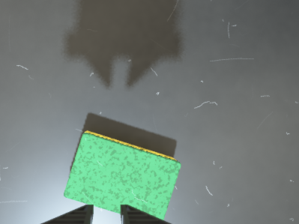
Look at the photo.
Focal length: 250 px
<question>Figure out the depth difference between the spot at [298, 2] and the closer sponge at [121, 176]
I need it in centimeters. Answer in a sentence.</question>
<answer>In this image, the spot at [298, 2] is behind the sponge at [121, 176] by roughly 6.1 cm.</answer>
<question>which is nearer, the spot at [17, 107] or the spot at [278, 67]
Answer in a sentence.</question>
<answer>Of the spot at [17, 107] and the spot at [278, 67], the lower depth value goes to the spot at [17, 107].</answer>
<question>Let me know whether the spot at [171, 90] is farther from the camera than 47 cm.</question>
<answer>no</answer>
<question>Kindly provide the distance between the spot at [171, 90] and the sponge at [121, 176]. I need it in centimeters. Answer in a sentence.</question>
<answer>The direct distance between the spot at [171, 90] and the sponge at [121, 176] works out to 9.7 cm.</answer>
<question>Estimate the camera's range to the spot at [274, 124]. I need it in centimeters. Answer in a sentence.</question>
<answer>In this image, the depth of the spot at [274, 124] is roughly 27.3 cm.</answer>
